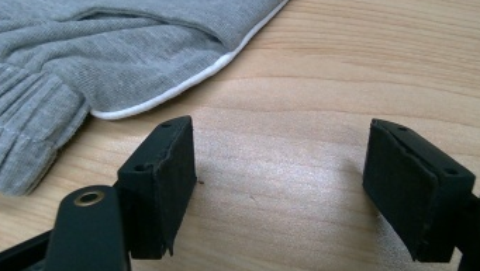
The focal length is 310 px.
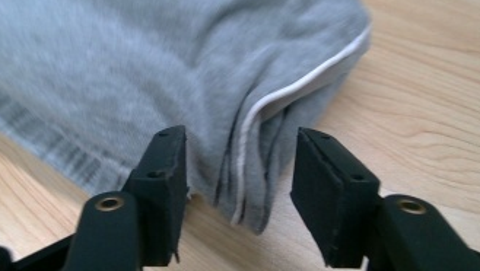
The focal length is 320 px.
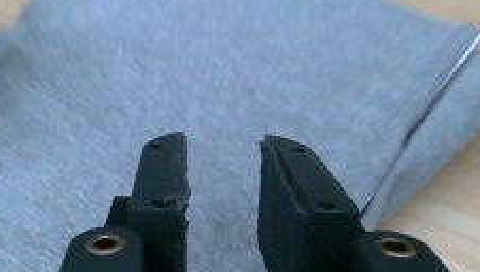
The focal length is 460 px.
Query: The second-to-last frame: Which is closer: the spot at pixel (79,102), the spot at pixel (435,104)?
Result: the spot at pixel (79,102)
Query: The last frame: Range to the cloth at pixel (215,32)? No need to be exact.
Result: around 24 centimeters
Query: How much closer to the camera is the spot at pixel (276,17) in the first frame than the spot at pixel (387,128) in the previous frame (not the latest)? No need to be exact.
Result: 3 centimeters
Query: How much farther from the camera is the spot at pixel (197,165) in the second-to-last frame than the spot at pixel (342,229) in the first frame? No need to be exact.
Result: 3 centimeters
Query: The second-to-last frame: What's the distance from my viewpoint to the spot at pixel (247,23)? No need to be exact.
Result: around 15 centimeters
